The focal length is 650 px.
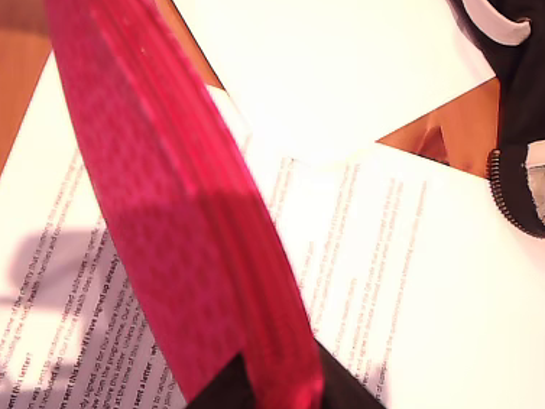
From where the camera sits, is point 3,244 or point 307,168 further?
point 307,168

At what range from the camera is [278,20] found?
0.35m

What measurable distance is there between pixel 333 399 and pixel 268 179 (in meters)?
0.23

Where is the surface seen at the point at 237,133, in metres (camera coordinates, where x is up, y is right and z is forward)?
(0.036, -0.018, 0.333)

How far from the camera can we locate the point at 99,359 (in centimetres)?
29.3

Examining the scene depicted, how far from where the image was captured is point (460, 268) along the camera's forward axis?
338 millimetres

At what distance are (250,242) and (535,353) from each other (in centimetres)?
26.8

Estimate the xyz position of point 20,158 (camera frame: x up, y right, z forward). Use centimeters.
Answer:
(2.2, -11.8, 30.9)

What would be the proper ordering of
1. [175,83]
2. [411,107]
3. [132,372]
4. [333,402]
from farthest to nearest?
[411,107] > [132,372] > [175,83] > [333,402]

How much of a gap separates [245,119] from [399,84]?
0.292 feet

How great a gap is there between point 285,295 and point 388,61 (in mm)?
274

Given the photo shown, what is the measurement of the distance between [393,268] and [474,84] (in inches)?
4.62

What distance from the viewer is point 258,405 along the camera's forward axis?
0.333 feet

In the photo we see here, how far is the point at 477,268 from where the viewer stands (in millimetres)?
340

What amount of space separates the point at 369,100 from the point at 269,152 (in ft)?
0.21

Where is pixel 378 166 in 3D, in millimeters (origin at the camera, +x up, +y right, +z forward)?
(20, 55, 343)

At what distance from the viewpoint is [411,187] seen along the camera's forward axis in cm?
34.4

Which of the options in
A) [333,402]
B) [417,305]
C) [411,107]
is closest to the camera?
[333,402]

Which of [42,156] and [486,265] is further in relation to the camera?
[486,265]

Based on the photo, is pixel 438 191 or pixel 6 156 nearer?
pixel 6 156

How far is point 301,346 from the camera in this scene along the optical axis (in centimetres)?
10.5

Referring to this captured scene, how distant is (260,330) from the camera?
0.353ft

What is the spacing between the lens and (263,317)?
109 millimetres
